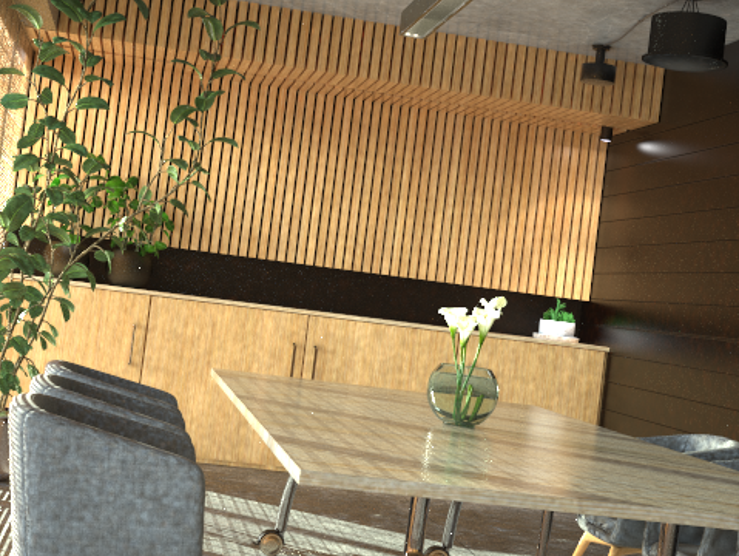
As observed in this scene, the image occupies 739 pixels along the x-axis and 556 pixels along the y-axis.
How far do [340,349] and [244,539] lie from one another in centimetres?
334

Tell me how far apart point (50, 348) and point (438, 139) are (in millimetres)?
3646

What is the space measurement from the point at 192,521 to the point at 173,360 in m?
6.43

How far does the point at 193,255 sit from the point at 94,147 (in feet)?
3.96

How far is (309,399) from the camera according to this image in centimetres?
601

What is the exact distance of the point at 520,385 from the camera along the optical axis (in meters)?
11.0

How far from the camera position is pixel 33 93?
35.9 ft

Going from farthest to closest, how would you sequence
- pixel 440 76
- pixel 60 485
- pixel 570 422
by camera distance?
1. pixel 440 76
2. pixel 570 422
3. pixel 60 485

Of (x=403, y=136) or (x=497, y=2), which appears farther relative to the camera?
(x=403, y=136)

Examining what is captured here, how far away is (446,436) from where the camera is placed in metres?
5.03

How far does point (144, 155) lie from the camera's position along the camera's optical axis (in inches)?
437

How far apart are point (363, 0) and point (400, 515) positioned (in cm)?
357

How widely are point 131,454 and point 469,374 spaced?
5.73ft

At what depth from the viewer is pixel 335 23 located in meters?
10.2

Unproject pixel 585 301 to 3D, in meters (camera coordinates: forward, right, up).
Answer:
(11.87, 1.87, -0.20)

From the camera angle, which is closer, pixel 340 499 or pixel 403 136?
pixel 340 499

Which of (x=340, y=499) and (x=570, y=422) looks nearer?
(x=570, y=422)

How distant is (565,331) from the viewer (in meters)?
11.4

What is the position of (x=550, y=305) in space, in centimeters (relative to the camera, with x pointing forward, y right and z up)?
(1191, 156, -23)

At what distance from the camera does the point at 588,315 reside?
11.7 meters

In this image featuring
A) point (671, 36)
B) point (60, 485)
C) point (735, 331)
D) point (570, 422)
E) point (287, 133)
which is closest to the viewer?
point (60, 485)

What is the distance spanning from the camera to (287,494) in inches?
280

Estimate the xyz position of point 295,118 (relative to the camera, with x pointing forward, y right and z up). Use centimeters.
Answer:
(1133, -62, 133)
